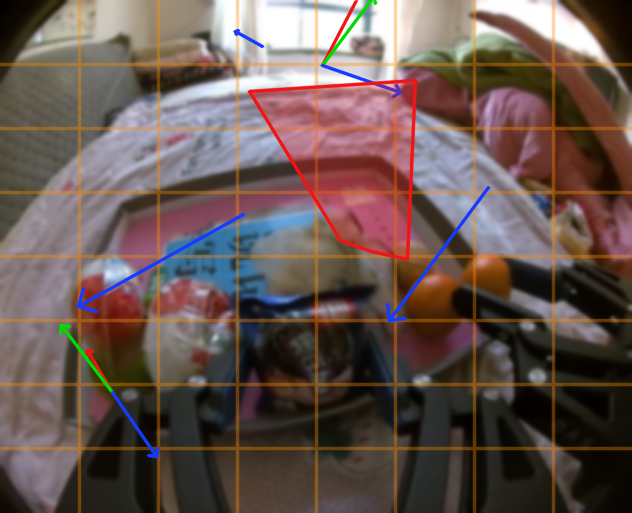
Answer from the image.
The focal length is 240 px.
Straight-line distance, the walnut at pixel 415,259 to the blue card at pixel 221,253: 15.0 centimeters.
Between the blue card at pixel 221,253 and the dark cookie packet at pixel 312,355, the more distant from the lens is the blue card.
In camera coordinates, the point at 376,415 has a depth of 11.7 centimeters.
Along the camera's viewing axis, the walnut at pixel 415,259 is 15.5 centimeters out.
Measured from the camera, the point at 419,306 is 13.2 centimeters away.
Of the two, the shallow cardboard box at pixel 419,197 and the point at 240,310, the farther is the shallow cardboard box at pixel 419,197.
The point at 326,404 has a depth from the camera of 9.8 centimeters.
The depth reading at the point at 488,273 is 10.7 centimeters.
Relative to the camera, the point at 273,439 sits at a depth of 10.9 centimeters.
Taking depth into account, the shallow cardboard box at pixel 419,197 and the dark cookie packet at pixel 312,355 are 18.5 centimeters apart.
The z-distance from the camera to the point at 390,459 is 9.8 centimeters.
